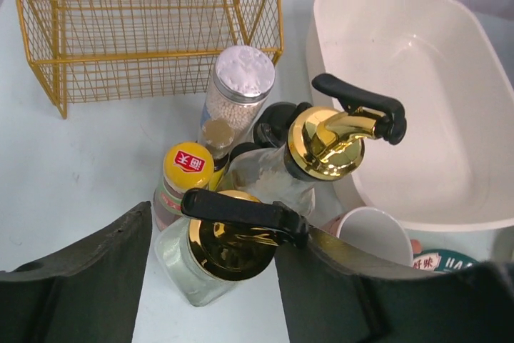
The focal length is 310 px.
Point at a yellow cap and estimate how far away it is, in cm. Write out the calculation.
Pixel: (189, 160)
Edge pixels: (163, 170), (213, 161)
Span in pixels = √((213 - 163)² + (170 - 161)²) = 51 px
Actual span ≈ 3.2 cm
Distance = focal length × actual span / span in pixels = 310 × 3.2 / 51 = 19.5 cm
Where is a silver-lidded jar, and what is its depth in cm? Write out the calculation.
Pixel: (241, 80)
Edge pixels: (209, 78), (262, 104)
Span in pixels = √((262 - 209)² + (104 - 78)²) = 59 px
Actual span ≈ 5.4 cm
Distance = focal length × actual span / span in pixels = 310 × 5.4 / 59 = 28.4 cm
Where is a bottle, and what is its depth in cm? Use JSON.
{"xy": [273, 173], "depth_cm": 17.3}
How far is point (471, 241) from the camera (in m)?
0.428
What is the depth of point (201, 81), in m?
0.442
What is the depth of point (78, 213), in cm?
35.9
